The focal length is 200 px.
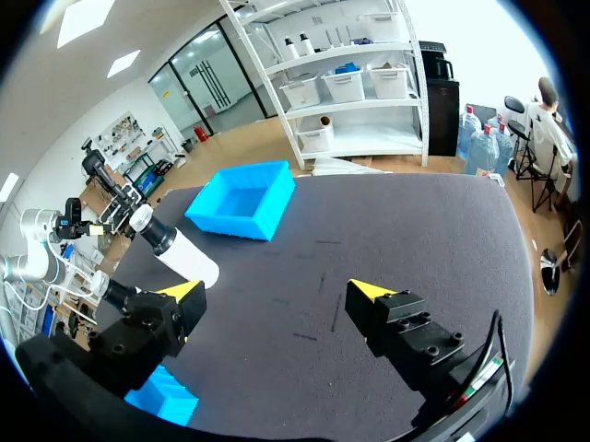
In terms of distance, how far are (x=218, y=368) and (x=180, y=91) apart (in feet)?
15.829

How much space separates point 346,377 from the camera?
0.176m

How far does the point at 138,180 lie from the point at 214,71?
8.585ft

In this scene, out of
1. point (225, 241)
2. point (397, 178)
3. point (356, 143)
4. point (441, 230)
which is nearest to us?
point (441, 230)

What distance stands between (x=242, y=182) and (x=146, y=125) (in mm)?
4778

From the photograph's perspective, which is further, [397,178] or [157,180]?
[157,180]

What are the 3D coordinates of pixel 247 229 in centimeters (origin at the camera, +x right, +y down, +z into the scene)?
(-7.0, 2.7, 36.8)

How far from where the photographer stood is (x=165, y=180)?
3476mm

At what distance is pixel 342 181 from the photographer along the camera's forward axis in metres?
0.412

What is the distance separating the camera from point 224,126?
3.831m

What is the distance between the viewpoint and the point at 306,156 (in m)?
1.702

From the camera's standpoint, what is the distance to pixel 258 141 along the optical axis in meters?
2.784

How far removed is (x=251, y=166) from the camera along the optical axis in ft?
1.519

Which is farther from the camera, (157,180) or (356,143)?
(157,180)

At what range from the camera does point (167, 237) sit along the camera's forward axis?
271 mm

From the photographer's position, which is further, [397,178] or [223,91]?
[223,91]

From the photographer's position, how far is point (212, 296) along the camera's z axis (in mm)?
334

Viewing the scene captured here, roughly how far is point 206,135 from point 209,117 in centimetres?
48.1

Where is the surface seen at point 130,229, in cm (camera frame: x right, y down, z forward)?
(-230.0, 21.1, 224.8)

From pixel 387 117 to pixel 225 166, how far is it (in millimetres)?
2159

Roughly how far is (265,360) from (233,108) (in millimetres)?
4102

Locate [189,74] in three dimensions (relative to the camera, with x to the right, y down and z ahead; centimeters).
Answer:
(-195.5, -292.4, 287.2)

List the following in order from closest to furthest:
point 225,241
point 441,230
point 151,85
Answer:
point 441,230 → point 225,241 → point 151,85
